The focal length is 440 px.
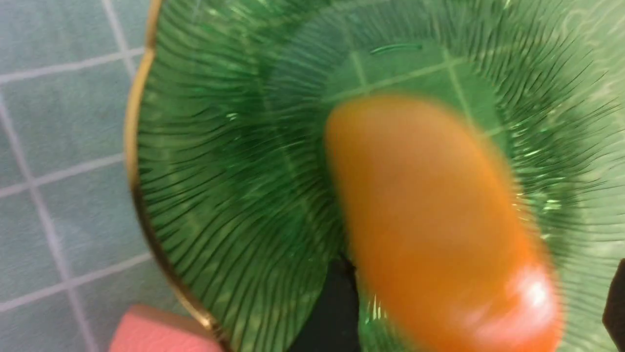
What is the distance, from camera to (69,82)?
0.589 ft

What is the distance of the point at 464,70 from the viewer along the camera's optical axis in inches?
8.66

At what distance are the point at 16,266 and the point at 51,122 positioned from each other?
56 millimetres

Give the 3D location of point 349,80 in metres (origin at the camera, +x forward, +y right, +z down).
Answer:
(0.201, 0.016, -0.046)

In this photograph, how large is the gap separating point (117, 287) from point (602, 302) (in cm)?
21.3

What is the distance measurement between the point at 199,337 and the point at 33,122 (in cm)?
10.8

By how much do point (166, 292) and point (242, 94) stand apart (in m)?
0.09

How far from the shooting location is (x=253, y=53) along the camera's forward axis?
0.614ft

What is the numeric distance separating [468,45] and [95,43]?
17.2cm

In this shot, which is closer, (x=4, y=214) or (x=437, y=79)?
(x=4, y=214)

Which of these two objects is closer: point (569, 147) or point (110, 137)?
point (110, 137)

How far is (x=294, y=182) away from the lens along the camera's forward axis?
188 mm

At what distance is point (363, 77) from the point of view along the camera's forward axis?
20.4cm

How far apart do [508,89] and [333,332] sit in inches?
7.35

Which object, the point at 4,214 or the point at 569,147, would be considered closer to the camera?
the point at 4,214

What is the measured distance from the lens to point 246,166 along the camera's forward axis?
18.0 cm

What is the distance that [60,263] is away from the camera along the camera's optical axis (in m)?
0.17

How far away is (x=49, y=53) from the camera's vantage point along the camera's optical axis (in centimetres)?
17.9

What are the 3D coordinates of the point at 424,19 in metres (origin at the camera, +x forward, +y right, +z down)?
(0.216, 0.053, -0.079)

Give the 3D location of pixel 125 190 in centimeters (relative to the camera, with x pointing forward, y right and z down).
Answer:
(17.8, -7.7, 0.4)

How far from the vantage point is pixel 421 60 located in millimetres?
214
